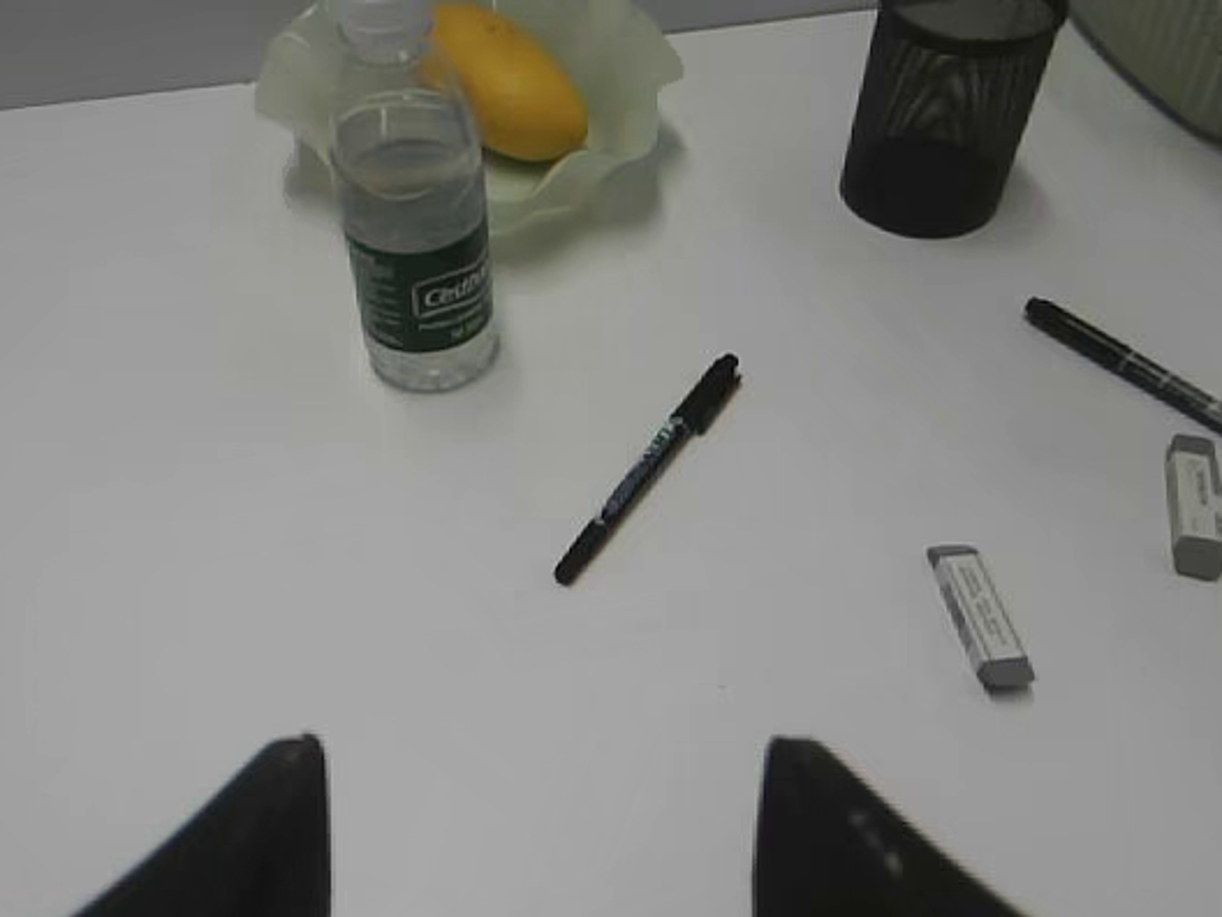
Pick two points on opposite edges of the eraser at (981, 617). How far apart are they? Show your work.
Actual span ≈ 6.1 cm
Opposite edges: (950, 544), (1013, 691)
Span in the image = sqrt((1013 - 950)^2 + (691 - 544)^2) = 160 px
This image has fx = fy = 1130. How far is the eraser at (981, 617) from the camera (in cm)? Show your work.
Distance from the camera = focal length * actual span / span in the image = 1130 * 6.1 / 160 = 43.1 cm
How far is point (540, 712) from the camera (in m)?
0.401
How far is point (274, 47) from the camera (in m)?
0.592
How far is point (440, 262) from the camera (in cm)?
45.3
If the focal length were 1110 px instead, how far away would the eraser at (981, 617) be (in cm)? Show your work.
Distance from the camera = focal length * actual span / span in the image = 1110 * 6.1 / 160 = 42.3 cm
